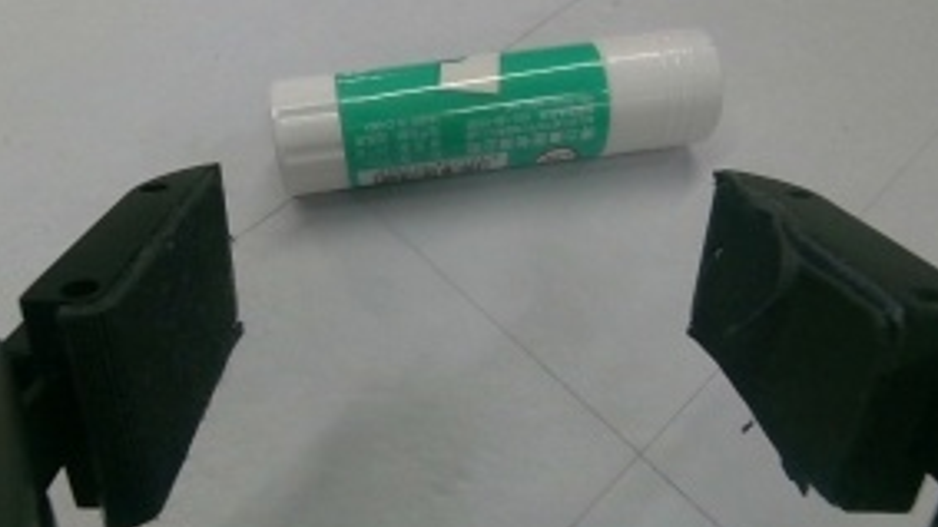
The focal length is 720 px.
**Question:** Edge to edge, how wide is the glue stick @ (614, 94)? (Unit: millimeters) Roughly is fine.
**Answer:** Maybe 25 millimetres.

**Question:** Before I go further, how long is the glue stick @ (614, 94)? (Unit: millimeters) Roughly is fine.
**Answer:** I'd put the glue stick @ (614, 94) at 96 millimetres.

